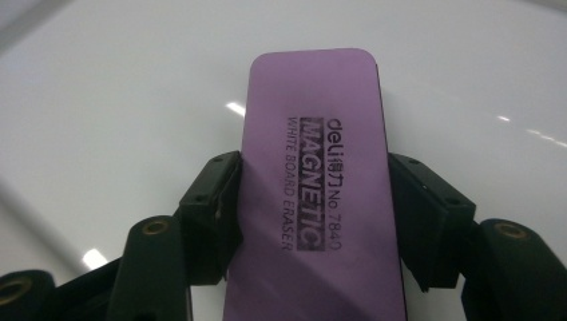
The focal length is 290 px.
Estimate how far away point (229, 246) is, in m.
0.078
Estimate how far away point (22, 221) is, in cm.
13.1
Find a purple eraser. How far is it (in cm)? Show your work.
Pixel: (313, 270)
Edge pixels: (241, 185), (389, 185)
Size in the image = 389 - 241 = 148 px
Real size ≈ 4.3 cm
Distance from the camera = focal length * real size / size in the image = 290 * 4.3 / 148 = 8.4 cm
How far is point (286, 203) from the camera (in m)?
0.084
